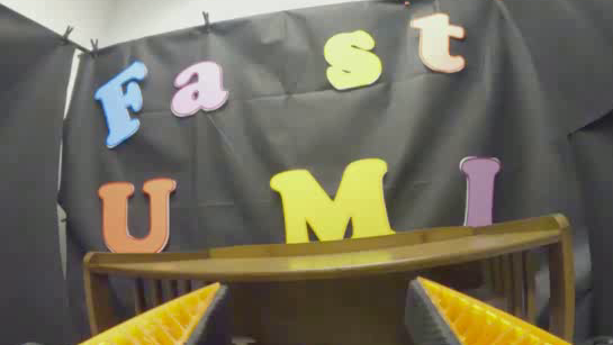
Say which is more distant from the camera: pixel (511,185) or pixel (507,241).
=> pixel (511,185)
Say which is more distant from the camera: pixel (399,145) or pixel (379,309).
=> pixel (399,145)
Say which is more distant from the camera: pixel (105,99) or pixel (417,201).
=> pixel (105,99)
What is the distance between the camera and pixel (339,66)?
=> 1214 mm
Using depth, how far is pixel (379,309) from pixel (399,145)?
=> 607 mm
